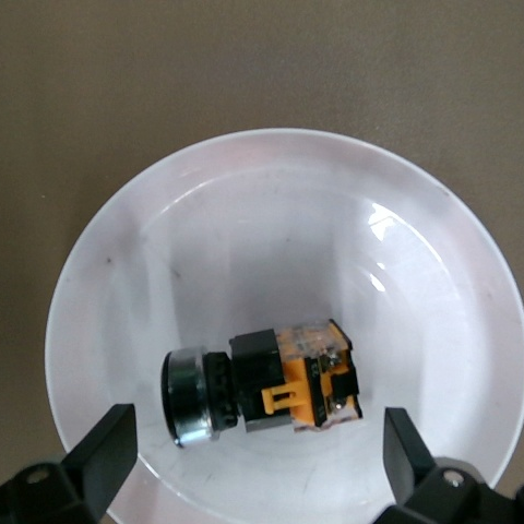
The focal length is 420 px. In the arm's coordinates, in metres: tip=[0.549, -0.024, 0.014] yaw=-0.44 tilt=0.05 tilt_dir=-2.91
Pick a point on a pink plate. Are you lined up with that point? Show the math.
Pink plate: at (268, 218)
Spot straight below the gripper: (264, 417)
Error right in the image ≈ 0.001 m
Error up in the image ≈ 0.076 m
Image right, in the arm's axes = (cos(yaw), sin(yaw)) = (cos(-0.44), sin(-0.44)) = (0.905, -0.426)
Image up, in the arm's axes = (-sin(yaw), cos(yaw)) = (0.426, 0.905)
Move = error right × image right + error up × image up = 0.001 × (0.905, -0.426) + 0.076 × (0.426, 0.905) = (0.033, 0.068) m
Target = tip + move = (0.549, -0.024) + (0.033, 0.068) = (0.582, 0.044) m
Length of the move = √(0.033² + 0.068²) = 0.076 m
Lined up (within 0.02 m)? 0.076 ≥ 0.02, so no
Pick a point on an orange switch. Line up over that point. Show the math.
Orange switch: at (287, 386)
Spot straight below the gripper: (264, 417)
Error right in the image ≈ 0.009 m
Error up in the image ≈ 0.020 m
Image right, in the arm's axes = (cos(yaw), sin(yaw)) = (cos(-0.44), sin(-0.44)) = (0.905, -0.426)
Image up, in the arm's axes = (-sin(yaw), cos(yaw)) = (0.426, 0.905)
Move = error right × image right + error up × image up = 0.009 × (0.905, -0.426) + 0.020 × (0.426, 0.905) = (0.017, 0.014) m
Target = tip + move = (0.549, -0.024) + (0.017, 0.014) = (0.566, -0.010) m
Length of the move = √(0.017² + 0.014²) = 0.022 m
Already lined up (within 0.02 m)? 0.022 ≥ 0.02, so no
